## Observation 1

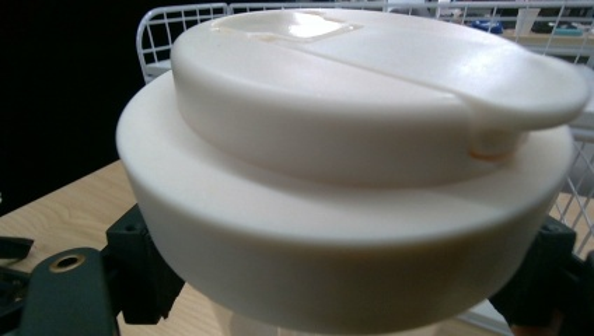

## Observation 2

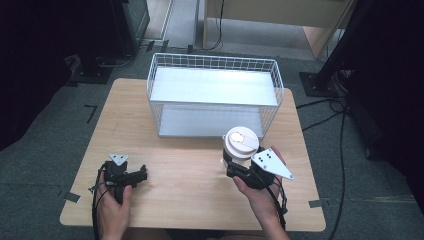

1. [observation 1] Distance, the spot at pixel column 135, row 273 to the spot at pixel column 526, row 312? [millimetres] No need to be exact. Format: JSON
{"value_mm": 93}
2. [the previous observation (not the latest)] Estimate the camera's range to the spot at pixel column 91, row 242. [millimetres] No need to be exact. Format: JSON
{"value_mm": 376}
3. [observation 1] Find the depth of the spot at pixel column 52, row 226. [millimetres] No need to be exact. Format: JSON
{"value_mm": 405}
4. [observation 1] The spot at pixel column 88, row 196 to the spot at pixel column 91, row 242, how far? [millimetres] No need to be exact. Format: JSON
{"value_mm": 116}
